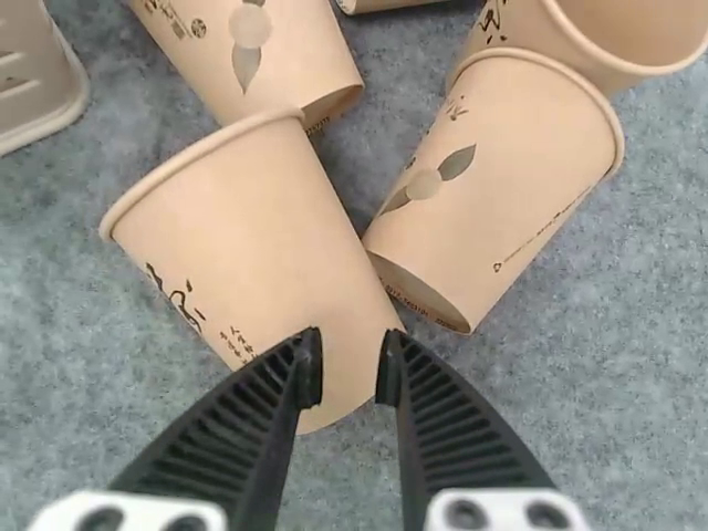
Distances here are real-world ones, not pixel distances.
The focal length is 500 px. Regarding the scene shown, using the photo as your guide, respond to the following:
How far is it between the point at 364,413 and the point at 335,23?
14.7cm

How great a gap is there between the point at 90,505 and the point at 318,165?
0.112 m

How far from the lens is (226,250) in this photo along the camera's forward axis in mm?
137

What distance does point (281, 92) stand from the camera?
161 mm

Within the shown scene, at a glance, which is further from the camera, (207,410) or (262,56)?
(262,56)

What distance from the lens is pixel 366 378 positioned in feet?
0.491

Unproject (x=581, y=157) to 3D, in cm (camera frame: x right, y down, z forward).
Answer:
(7.3, -3.7, 17.0)

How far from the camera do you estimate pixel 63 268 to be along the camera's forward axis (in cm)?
18.1

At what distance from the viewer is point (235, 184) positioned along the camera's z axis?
0.135 meters

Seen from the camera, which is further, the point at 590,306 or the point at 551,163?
the point at 590,306

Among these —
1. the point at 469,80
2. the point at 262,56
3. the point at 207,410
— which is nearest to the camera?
the point at 207,410

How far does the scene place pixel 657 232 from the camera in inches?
10.06

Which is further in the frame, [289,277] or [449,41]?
[449,41]

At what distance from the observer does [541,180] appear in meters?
0.167

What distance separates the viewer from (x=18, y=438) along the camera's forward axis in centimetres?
16.8

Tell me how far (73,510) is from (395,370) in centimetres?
6.9

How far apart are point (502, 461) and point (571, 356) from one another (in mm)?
160

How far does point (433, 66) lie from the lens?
0.239m

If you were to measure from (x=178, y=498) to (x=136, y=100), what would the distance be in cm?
17.0

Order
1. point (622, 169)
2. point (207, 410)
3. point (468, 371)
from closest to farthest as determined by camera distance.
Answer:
point (207, 410) → point (468, 371) → point (622, 169)

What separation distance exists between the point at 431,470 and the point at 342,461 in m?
0.119

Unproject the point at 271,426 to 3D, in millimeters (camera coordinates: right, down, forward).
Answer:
(-18, 30, 95)

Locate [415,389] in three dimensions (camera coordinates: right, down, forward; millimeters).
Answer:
(11, 27, 107)
